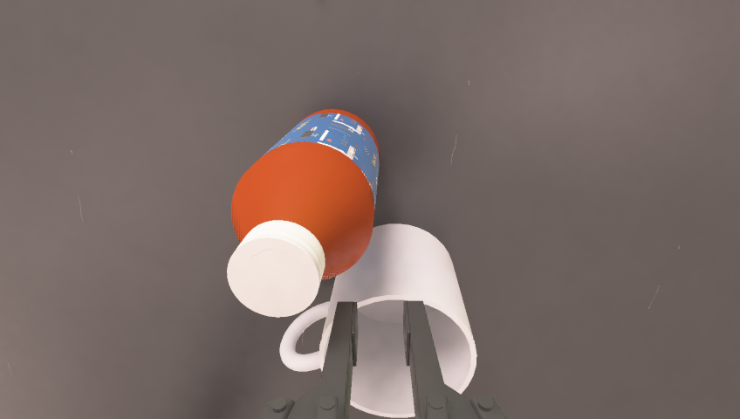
For this image, determine the depth of the mug at <380, 340>. Answer: Looks like 11.7 inches.
What's the distance from my viewpoint to the spot at <10, 7>? Answer: It's 9.6 inches away.
Next, the distance between the mug at <380, 340> and the bottle at <304, 212>. Answer: Estimated: 7.2 inches.
Could you tell me how far apart the spot at <395, 96> and the spot at <654, 244> really are? Answer: The distance is about 8.3 inches.
The bottle at <304, 212> or the spot at <142, 306>, farther from camera? Answer: I'd go with the spot at <142, 306>.
I want to know how far the spot at <395, 96> is from the camera. Answer: 10.0 inches, roughly.
